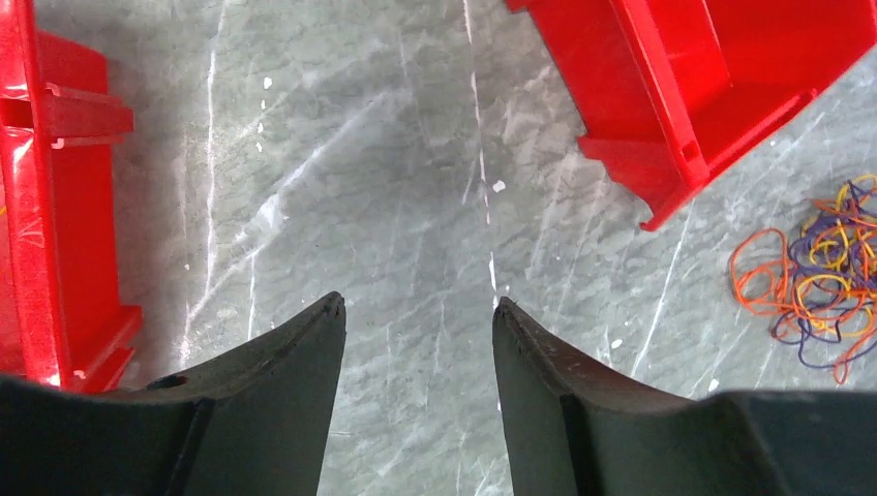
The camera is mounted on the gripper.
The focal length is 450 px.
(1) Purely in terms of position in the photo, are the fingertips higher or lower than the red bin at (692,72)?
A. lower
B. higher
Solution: A
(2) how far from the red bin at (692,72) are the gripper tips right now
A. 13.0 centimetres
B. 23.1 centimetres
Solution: B
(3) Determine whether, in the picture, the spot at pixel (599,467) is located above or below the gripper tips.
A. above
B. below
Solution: B
